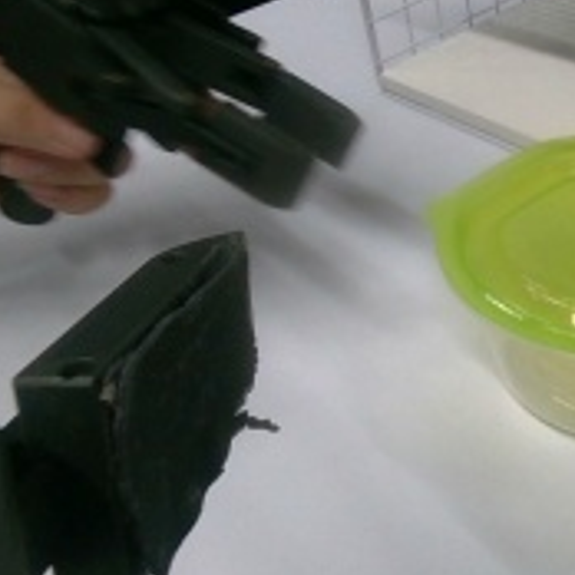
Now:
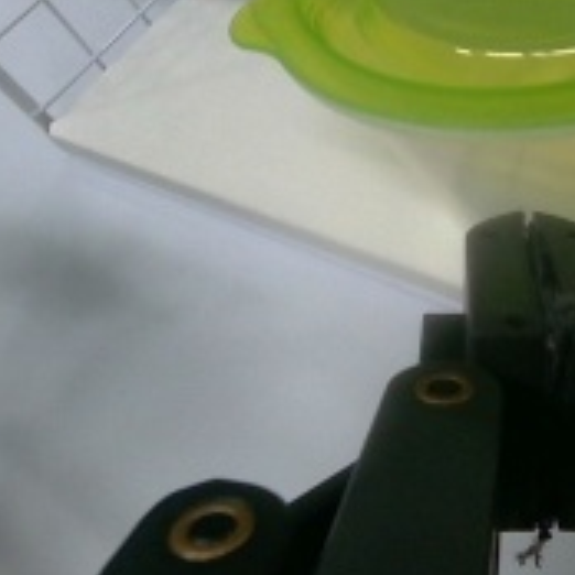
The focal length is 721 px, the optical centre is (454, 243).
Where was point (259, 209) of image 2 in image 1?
[505, 127]
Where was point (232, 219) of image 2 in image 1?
[479, 136]
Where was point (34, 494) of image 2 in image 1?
[364, 216]
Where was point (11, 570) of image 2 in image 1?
[352, 239]
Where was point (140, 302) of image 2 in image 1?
[424, 159]
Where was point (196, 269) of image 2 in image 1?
[457, 152]
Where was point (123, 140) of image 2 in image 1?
[428, 86]
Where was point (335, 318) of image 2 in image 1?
hidden
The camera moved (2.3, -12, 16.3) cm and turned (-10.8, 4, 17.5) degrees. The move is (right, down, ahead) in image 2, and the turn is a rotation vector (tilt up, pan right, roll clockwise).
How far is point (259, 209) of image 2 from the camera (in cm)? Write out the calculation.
In image 1: (505, 127)
Lens distortion: small
Corrected for the turn = (505, 127) rotated by (10.8, -4, -17.5) degrees = (396, -19)
Shift in y = -19 - 209 = -228 px
Pixels from centre = -19 - 243 = -262 px
Depth = (focal length × move down - pixels from centre × move ahead) / shift = (721 × (-12) - (-262) × 16.3) / (-228) = (-8652 - (-4270.6)) / (-228) = -4381.4 / (-228) = 19.2 cm
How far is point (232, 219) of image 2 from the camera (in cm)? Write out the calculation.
In image 1: (479, 136)
Lens distortion: small
Corrected for the turn = (479, 136) rotated by (10.8, -4, -17.5) degrees = (373, -2)
Shift in y = -2 - 219 = -221 px
Pixels from centre = -2 - 243 = -245 px
Depth = (focal length × move down - pixels from centre × move ahead) / shift = (721 × (-12) - (-245) × 16.3) / (-221) = (-8652 - (-3993.5)) / (-221) = -4658.5 / (-221) = 21.1 cm
